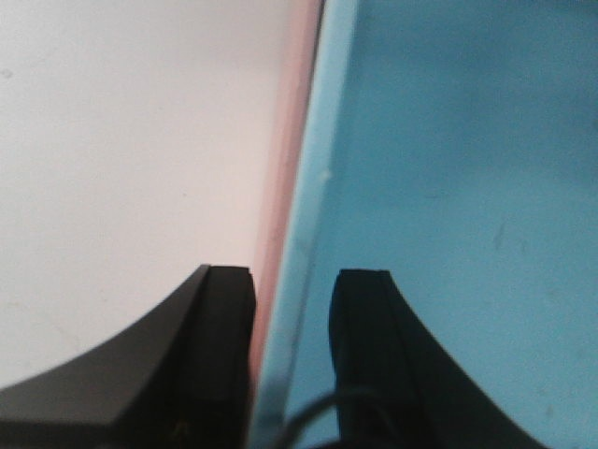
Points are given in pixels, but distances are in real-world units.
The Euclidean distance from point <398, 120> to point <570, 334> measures 11.6 centimeters.
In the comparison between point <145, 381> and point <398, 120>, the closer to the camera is point <145, 381>.
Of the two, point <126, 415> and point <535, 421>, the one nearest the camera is point <126, 415>.
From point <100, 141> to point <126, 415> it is 17.4 centimeters.
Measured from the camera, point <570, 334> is 19.5 centimeters away.
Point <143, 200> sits 21.6 centimeters from the camera.
